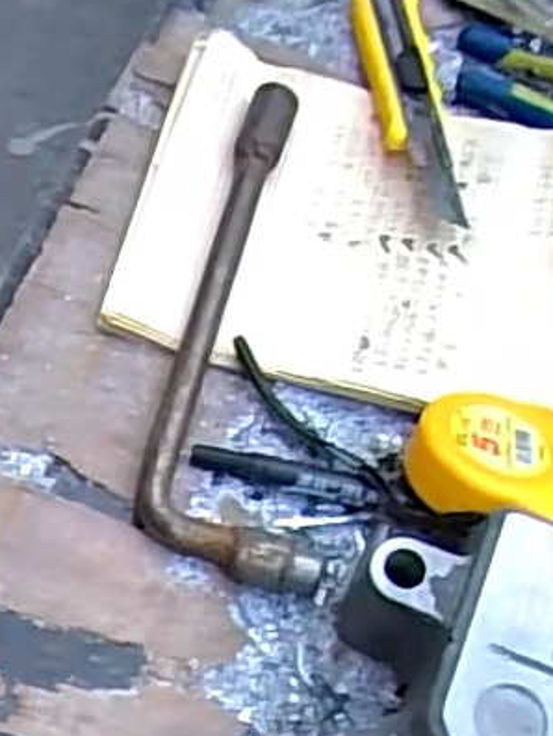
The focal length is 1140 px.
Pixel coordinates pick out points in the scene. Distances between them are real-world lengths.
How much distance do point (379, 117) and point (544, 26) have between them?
12.9cm

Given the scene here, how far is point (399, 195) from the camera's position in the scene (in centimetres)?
58.8

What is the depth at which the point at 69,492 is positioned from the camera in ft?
1.622

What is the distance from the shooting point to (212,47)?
60.1 cm

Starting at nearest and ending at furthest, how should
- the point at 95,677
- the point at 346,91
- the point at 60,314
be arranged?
the point at 95,677 → the point at 60,314 → the point at 346,91

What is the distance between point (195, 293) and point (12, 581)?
160 mm

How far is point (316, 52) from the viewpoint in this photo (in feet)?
2.084

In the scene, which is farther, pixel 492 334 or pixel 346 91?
pixel 346 91

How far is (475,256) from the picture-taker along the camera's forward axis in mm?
575

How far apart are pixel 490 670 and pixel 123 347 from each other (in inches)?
8.96

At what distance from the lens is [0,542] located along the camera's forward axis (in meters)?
0.478

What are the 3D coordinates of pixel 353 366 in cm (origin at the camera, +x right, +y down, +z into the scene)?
(3.5, 0.0, 53.7)

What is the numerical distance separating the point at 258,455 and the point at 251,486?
0.047 ft

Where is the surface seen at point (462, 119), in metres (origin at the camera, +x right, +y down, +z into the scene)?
(0.095, -0.128, 0.622)

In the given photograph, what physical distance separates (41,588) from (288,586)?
4.11 inches

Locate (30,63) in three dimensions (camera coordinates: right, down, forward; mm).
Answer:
(-319, -390, 1499)

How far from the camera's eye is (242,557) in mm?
472

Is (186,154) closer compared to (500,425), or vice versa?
(500,425)

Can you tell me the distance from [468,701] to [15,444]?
0.228 m

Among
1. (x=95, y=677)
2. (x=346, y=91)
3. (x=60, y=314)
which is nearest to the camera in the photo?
(x=95, y=677)

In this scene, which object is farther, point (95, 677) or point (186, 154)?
point (186, 154)

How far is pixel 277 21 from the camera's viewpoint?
637 mm

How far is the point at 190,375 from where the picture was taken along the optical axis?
51.5 cm
